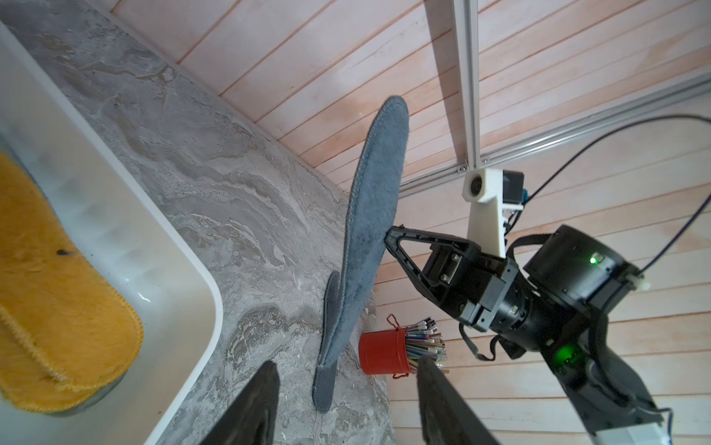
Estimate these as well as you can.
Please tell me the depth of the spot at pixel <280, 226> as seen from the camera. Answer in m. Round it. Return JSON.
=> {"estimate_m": 0.45}
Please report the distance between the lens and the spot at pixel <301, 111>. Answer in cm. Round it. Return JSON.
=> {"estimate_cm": 49}
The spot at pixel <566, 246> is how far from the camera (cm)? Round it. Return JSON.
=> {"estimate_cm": 23}
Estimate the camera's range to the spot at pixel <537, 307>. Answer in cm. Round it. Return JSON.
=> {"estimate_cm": 24}
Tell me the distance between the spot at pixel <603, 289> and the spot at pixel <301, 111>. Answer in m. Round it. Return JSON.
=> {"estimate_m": 0.49}
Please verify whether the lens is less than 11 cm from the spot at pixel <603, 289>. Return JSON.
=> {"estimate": false}
